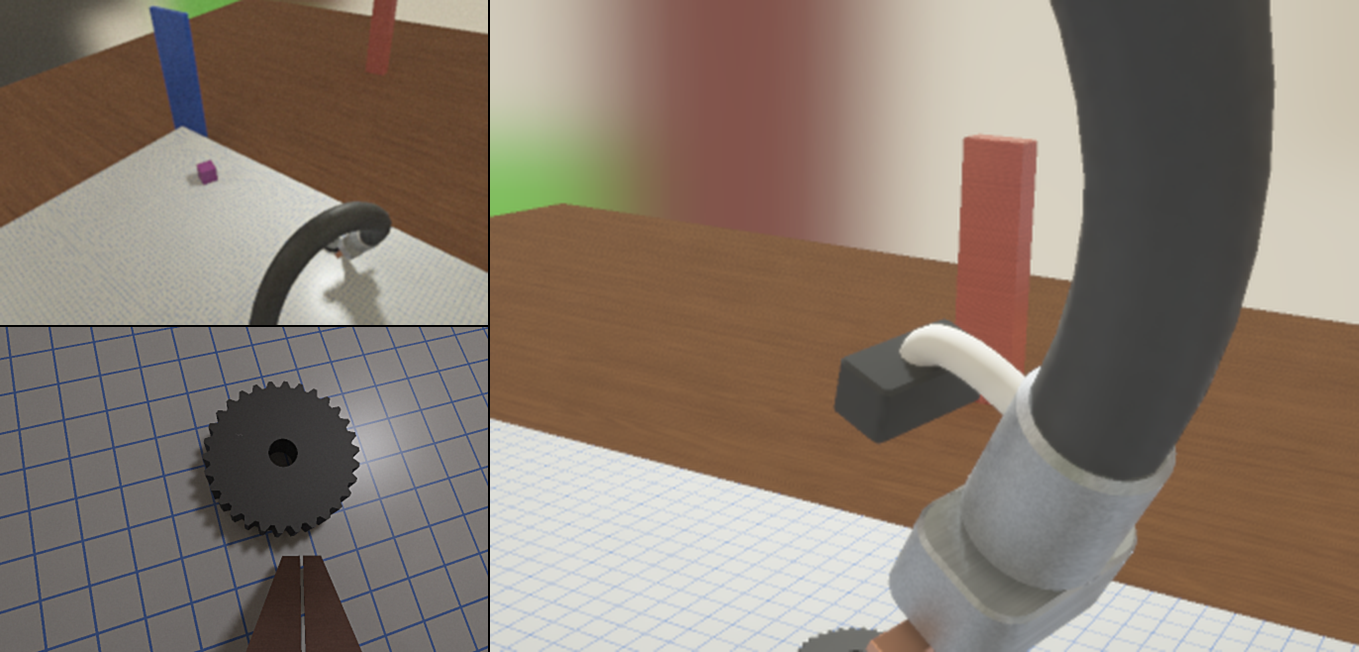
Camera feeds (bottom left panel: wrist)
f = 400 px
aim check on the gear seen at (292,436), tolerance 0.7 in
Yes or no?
No.
